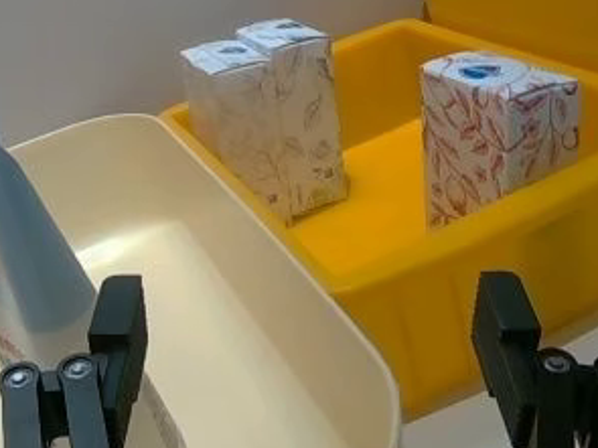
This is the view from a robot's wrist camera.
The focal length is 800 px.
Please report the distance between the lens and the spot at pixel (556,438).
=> It's about 0.148 meters away.
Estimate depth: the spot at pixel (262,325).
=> The depth is 0.358 meters.
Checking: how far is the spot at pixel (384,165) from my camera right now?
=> 0.493 meters, roughly.
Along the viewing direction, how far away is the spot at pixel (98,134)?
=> 0.465 meters from the camera.
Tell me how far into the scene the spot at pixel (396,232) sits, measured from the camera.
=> Somewhere near 0.428 meters.
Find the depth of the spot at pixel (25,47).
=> Approximately 0.441 meters.
